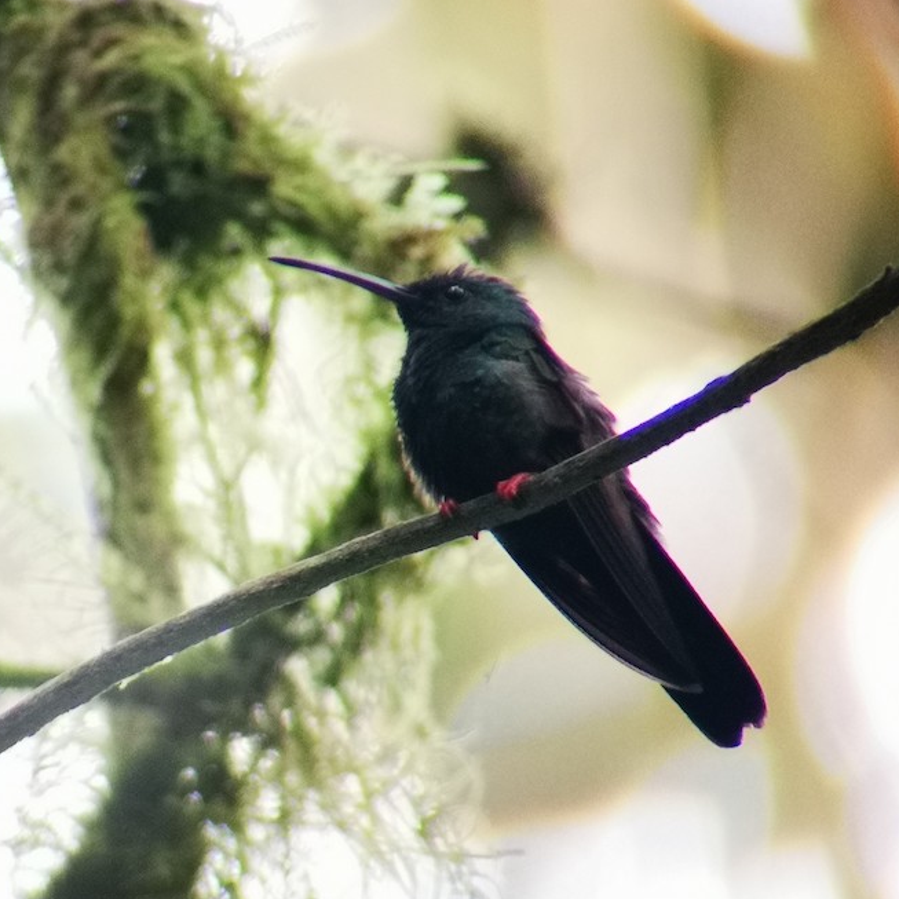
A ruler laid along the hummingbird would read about 118 millimetres.
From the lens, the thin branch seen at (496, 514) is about 291 millimetres away.
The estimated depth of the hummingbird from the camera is 303 millimetres.
